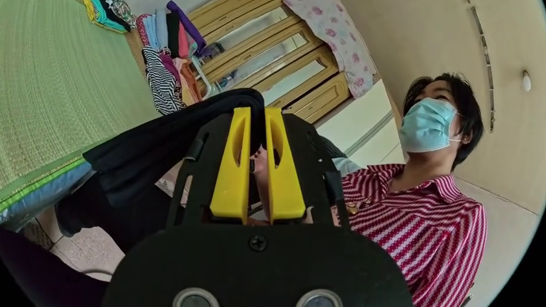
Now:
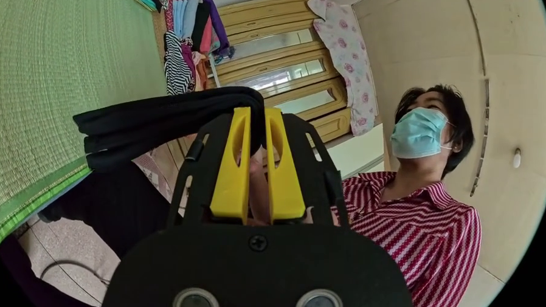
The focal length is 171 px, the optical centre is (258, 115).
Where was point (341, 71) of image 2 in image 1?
[323, 38]
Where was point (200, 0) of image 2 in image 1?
[168, 11]
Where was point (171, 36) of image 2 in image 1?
[148, 50]
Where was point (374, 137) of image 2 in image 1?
[376, 95]
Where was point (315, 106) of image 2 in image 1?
[309, 78]
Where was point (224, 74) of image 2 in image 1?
[210, 72]
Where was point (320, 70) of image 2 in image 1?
[303, 42]
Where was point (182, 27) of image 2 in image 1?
[156, 39]
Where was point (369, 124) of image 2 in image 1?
[368, 83]
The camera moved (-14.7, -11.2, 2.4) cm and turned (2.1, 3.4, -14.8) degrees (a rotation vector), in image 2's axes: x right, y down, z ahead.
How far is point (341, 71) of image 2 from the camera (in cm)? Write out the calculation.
Same point in image 1: (323, 38)
Lens distortion: too large to triangulate
Depth ≈ 206.0 cm
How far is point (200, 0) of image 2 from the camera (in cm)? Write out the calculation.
Same point in image 1: (168, 11)
Lens distortion: too large to triangulate
Depth ≈ 140.0 cm
